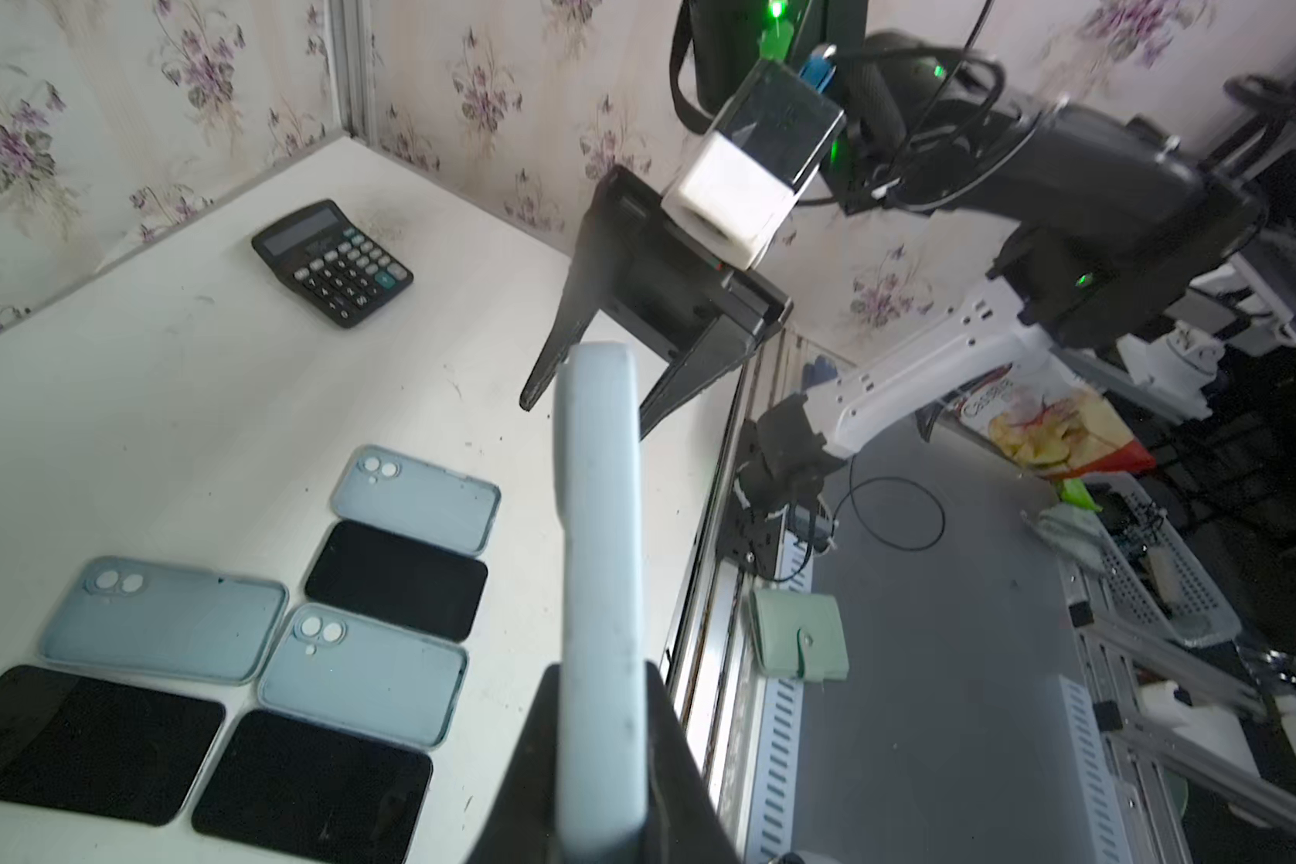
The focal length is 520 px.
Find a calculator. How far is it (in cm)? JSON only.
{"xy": [322, 256], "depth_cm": 63.4}
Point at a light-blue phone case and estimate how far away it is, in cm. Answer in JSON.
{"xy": [147, 617], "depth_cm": 41.1}
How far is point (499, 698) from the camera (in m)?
0.45
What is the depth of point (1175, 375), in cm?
104.5
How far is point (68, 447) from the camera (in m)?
0.46
